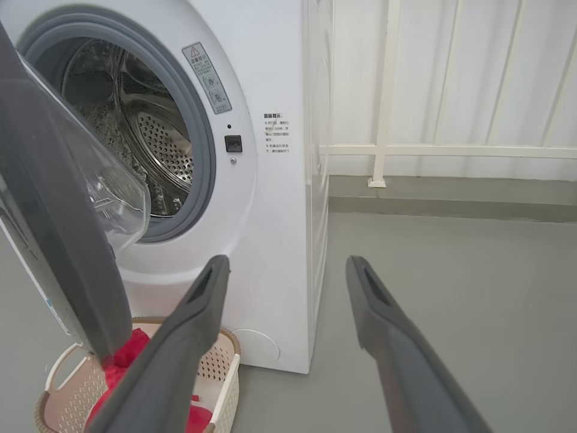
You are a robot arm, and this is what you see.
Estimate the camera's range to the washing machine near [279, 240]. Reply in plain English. Depth: 41 cm.
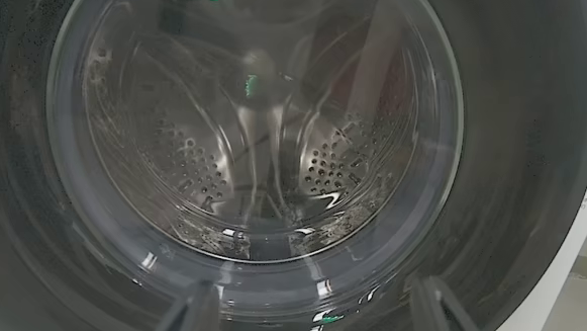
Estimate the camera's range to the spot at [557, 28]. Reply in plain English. Depth: 32 cm.
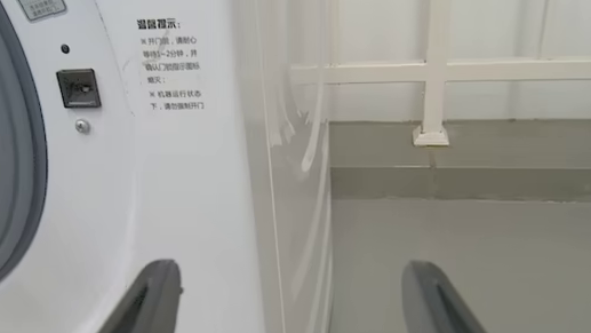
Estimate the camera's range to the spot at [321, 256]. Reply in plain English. Depth: 65 cm.
